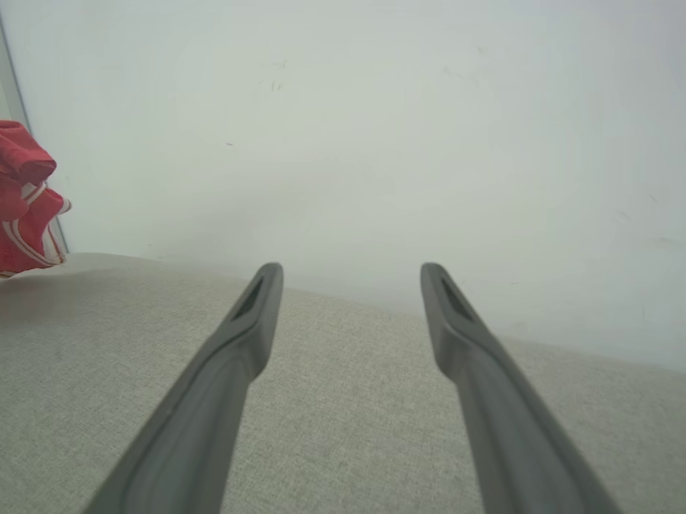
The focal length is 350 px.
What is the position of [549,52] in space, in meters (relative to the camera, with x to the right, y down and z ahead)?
(0.244, -0.243, 0.396)

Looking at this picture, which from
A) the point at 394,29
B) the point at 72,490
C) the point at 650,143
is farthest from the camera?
the point at 394,29

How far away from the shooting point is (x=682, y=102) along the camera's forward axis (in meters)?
0.363

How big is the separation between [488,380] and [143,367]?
309 millimetres

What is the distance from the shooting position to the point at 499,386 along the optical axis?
2.61 inches

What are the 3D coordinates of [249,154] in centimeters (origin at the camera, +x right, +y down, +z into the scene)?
(-16.5, -18.1, 61.1)

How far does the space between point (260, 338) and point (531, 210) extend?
0.476m

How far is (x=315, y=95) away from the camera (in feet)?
1.725

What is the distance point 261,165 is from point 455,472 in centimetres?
53.8

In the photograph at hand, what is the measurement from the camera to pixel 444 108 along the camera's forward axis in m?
0.462

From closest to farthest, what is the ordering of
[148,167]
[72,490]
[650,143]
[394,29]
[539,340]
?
[72,490]
[650,143]
[394,29]
[539,340]
[148,167]

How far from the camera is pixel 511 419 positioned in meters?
0.061

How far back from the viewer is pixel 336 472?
20.7cm

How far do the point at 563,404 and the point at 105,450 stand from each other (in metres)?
0.323

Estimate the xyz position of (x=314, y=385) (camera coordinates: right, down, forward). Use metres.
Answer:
(-0.023, 0.101, 0.274)

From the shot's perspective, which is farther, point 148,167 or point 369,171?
point 148,167

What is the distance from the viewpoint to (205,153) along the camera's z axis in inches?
25.53

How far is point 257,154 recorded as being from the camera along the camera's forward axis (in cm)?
60.4

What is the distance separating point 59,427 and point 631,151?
61.8 cm

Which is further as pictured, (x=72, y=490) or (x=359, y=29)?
(x=359, y=29)

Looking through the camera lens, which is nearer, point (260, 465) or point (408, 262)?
point (260, 465)

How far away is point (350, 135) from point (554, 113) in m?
0.272

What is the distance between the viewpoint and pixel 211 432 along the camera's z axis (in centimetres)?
6.6
